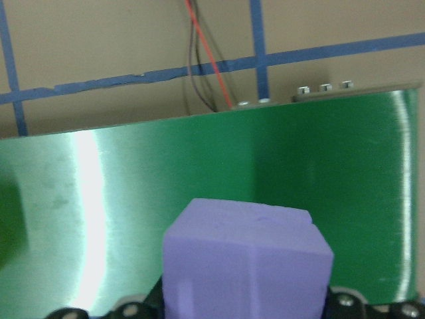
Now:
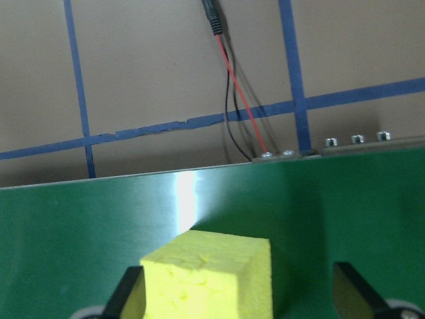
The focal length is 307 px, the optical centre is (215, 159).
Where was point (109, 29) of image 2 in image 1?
out of view
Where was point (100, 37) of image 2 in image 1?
out of view
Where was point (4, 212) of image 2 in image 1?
out of view
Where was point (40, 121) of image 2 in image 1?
out of view
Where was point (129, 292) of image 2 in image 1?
on the gripper
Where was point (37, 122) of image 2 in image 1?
out of view
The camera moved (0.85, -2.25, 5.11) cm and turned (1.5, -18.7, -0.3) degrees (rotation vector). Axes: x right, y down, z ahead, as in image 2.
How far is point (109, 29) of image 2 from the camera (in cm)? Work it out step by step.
Match in image 1: out of view, so can't triangulate
Depth by eye ≈ 29.2 cm
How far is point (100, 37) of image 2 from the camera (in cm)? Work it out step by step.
Match in image 1: out of view, so can't triangulate
Depth by eye ≈ 29.7 cm
